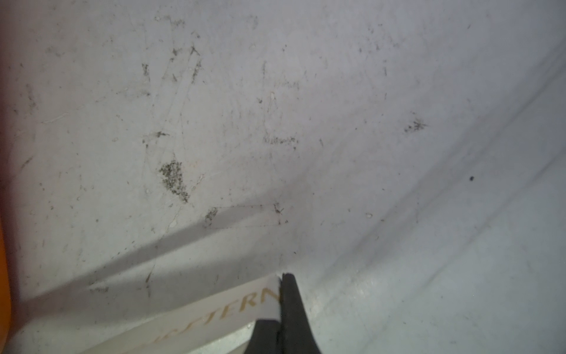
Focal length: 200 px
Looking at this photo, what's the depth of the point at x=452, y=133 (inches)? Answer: 4.7 inches
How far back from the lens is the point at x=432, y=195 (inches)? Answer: 4.7 inches
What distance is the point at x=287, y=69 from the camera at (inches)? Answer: 5.0 inches
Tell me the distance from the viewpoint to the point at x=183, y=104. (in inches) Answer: 5.1 inches
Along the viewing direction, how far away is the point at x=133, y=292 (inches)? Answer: 5.1 inches
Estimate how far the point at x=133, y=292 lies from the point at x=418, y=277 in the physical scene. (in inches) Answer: 7.1 inches
